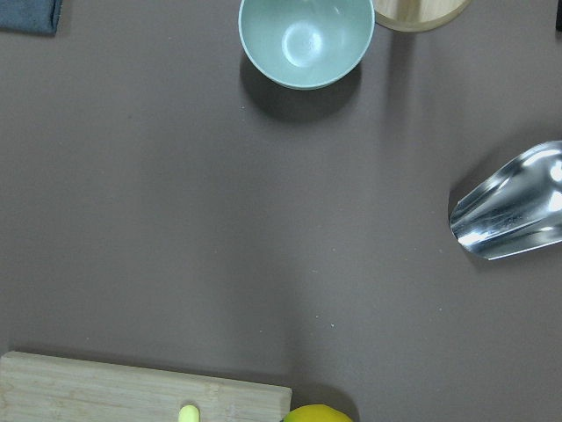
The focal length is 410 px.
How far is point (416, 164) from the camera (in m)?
0.45
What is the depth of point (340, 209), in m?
0.45
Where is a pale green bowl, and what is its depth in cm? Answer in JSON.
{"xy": [306, 40], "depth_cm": 44.9}
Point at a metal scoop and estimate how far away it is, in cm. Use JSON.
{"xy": [515, 207], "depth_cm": 41.5}
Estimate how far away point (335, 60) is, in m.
0.44
